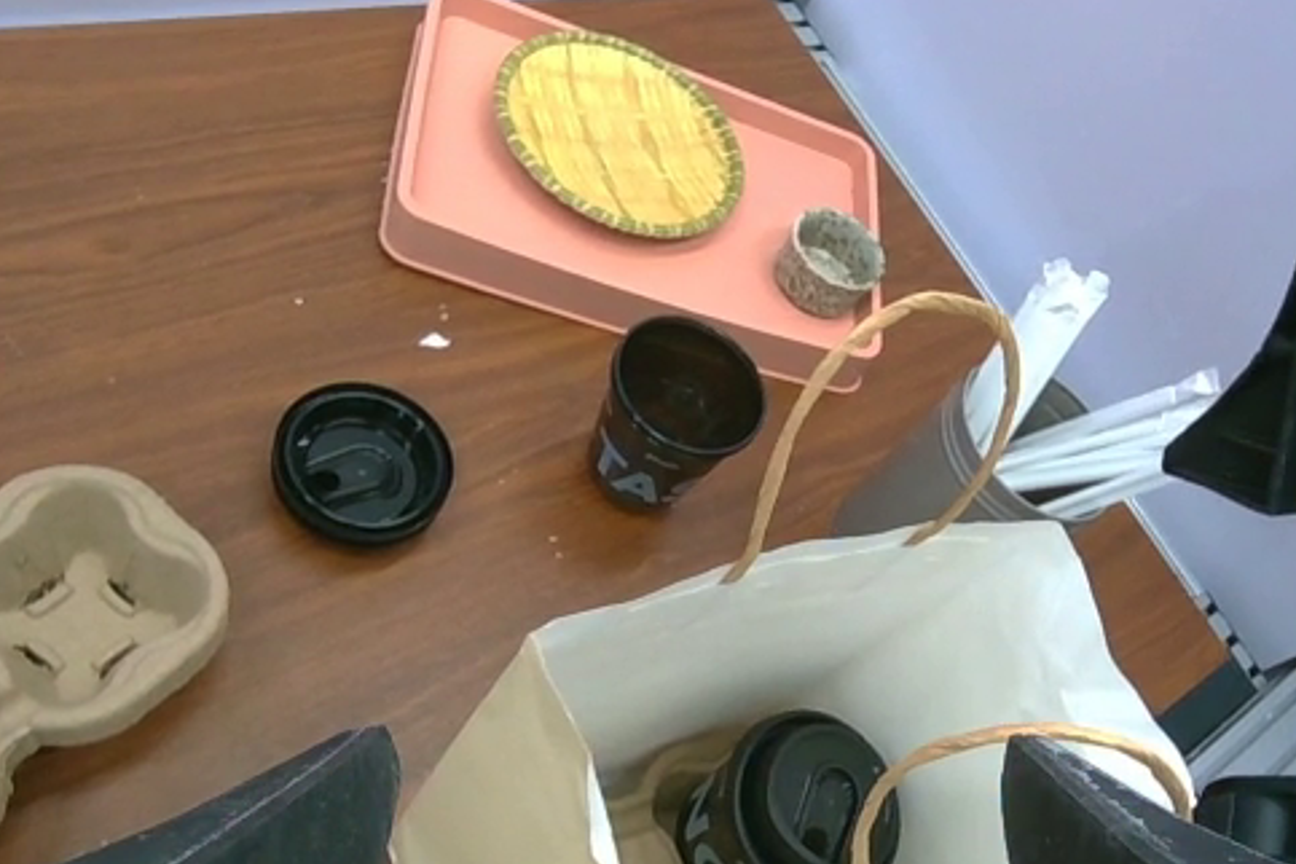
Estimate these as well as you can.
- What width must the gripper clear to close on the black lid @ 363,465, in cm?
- 8.9 cm
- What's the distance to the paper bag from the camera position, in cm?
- 43.9 cm
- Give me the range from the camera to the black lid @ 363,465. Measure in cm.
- 55.3 cm
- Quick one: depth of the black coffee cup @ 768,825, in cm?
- 44.3 cm
